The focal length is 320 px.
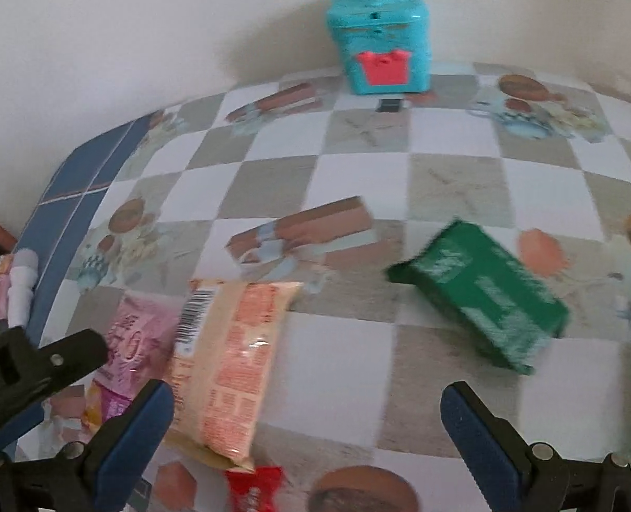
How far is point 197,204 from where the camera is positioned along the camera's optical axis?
9.55 inches

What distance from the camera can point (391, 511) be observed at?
106 mm

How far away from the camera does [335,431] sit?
0.133 meters

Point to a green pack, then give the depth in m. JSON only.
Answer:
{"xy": [482, 296], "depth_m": 0.123}

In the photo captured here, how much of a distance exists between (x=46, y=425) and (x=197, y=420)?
0.663ft

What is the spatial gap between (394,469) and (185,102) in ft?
1.415

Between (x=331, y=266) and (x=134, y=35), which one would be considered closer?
(x=331, y=266)

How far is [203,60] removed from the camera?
321 mm

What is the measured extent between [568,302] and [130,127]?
52.7 centimetres

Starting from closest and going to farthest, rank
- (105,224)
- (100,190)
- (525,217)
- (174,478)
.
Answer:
(174,478)
(525,217)
(105,224)
(100,190)

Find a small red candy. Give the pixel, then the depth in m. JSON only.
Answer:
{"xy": [257, 505], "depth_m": 0.110}

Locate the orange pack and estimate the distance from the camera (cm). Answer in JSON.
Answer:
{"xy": [231, 364], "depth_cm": 13.2}

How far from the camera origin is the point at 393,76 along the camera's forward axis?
0.776ft

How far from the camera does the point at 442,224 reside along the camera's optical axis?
17.5 cm

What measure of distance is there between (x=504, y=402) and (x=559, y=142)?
197 millimetres

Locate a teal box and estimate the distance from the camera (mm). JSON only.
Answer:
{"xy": [380, 40], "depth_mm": 204}

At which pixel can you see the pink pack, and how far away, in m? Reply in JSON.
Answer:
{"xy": [137, 338], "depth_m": 0.148}

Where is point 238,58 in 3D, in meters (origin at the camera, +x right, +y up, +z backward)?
(-0.086, 0.233, -0.317)

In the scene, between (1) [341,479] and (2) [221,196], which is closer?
(1) [341,479]

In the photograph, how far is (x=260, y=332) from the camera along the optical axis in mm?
145

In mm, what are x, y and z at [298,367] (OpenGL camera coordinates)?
(-8, -56, -155)

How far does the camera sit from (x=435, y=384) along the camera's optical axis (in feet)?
0.435
